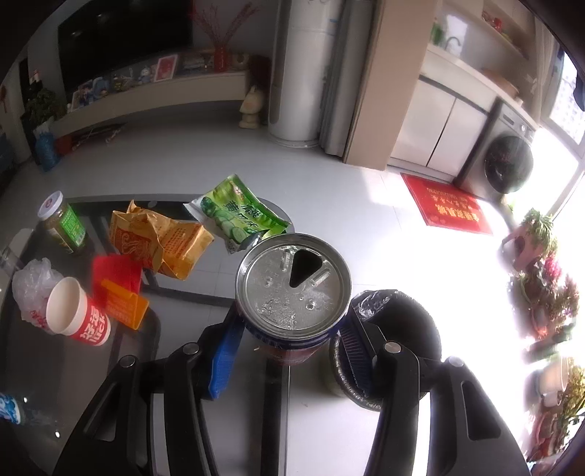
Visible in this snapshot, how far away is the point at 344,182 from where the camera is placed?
1.20m

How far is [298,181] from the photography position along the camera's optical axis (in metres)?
1.16

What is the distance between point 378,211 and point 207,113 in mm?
1683

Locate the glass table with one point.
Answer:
(219,402)

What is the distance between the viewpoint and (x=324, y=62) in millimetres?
938

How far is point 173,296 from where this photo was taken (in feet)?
2.31

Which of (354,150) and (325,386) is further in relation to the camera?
(354,150)

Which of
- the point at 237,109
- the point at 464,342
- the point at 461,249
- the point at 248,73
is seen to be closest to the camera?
the point at 464,342

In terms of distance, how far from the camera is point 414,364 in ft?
0.21

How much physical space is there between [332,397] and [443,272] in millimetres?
764

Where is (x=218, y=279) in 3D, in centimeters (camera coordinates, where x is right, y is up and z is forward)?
(-26.1, -11.1, 77.2)

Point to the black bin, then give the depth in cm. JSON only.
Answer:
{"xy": [402, 314], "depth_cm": 48.9}

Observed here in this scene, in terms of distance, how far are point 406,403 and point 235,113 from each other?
6.862 ft

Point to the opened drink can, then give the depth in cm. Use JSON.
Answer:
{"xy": [292, 289], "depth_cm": 9.3}

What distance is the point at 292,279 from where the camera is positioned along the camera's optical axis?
96 millimetres

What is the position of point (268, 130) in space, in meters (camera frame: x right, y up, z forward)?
(-0.163, 0.831, 1.433)

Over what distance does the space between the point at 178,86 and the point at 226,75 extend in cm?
37.7

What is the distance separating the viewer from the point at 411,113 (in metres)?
1.03

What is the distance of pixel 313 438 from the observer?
48.5 centimetres

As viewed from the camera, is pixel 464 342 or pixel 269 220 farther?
pixel 464 342
